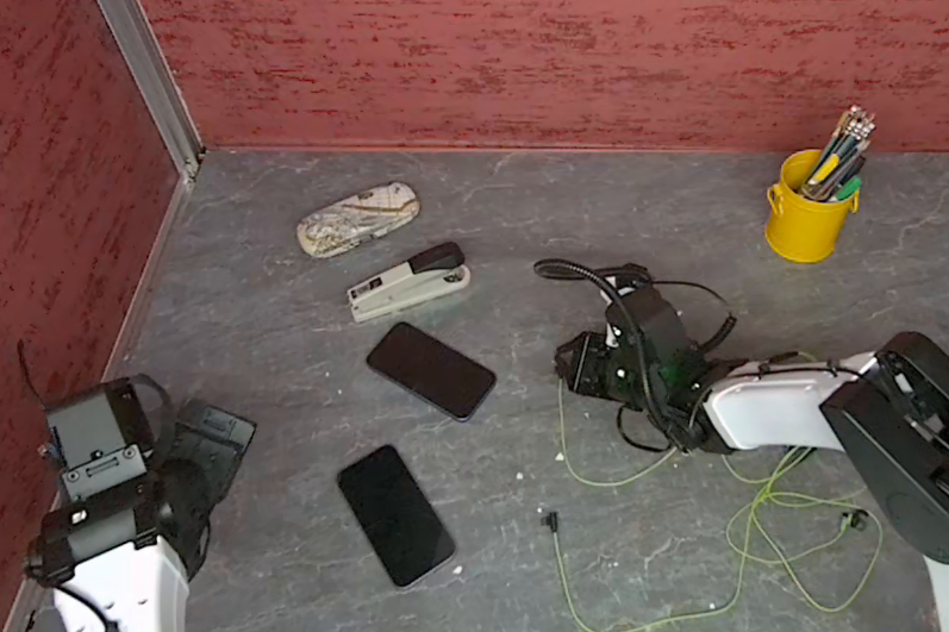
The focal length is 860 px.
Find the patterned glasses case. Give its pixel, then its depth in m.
(372, 211), 1.129 m
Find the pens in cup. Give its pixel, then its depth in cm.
(837, 174), 105.1 cm
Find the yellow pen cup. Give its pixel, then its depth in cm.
(799, 229), 109.4 cm
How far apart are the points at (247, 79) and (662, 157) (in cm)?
58.9
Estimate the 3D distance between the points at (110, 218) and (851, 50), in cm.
97.3
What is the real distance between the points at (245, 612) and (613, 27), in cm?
77.8
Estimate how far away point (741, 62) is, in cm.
114.5
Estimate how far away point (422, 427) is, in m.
0.971
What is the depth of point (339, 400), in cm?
99.5
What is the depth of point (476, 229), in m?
1.157
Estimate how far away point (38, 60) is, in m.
0.922
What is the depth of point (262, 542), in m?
0.888
